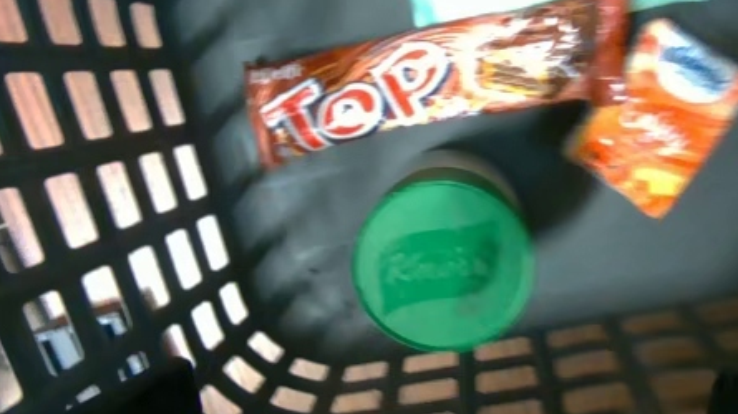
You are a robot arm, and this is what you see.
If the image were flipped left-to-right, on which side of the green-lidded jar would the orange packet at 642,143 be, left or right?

Left.

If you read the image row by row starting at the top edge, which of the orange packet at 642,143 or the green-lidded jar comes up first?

The orange packet.

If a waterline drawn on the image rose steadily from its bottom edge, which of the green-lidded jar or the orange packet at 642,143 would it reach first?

The green-lidded jar.

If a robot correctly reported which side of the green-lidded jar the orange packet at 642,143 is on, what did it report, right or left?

Right.

